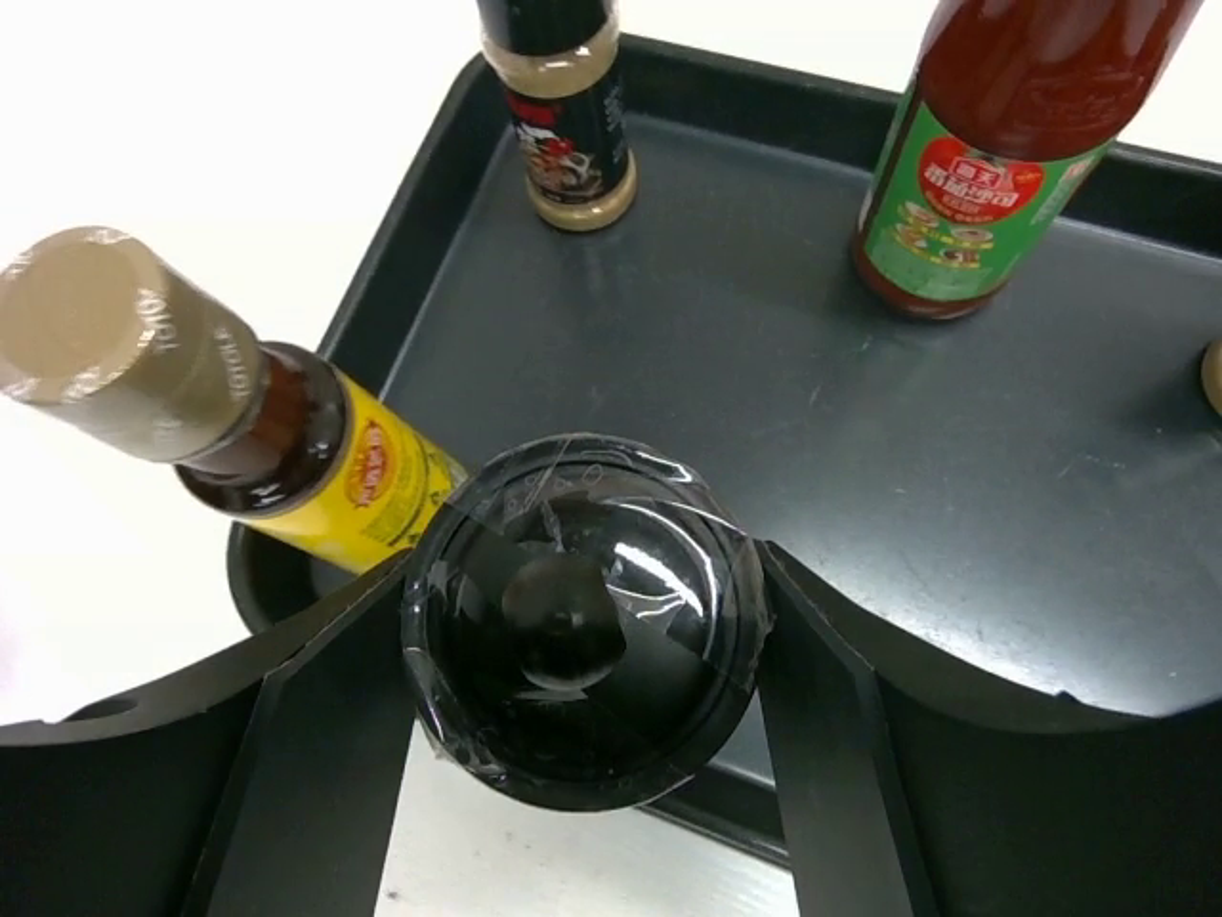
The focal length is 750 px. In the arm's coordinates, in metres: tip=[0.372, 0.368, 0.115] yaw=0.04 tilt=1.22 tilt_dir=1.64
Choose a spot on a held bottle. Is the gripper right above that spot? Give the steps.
Held bottle: at (575, 631)
Going straight down, the gripper lands at: (589, 562)
Gap right in the image ≈ 0.003 m
Gap up in the image ≈ -0.018 m
Image right, in the arm's axes = (cos(yaw), sin(yaw)) = (cos(0.04), sin(0.04)) = (0.999, 0.040)
Image up, in the arm's axes = (-sin(yaw), cos(yaw)) = (-0.040, 0.999)
Move = gap right · image right + gap up · image up = 0.003 · (0.999, 0.040) + (-0.018) · (-0.040, 0.999) = (0.004, -0.018) m
New position = tip + move = (0.372, 0.368) + (0.004, -0.018) = (0.376, 0.350) m
Length of the move = √(0.004² + (-0.018)²) = 0.018 m
Lined up (within 0.02 m)? 0.018 < 0.02, so yes
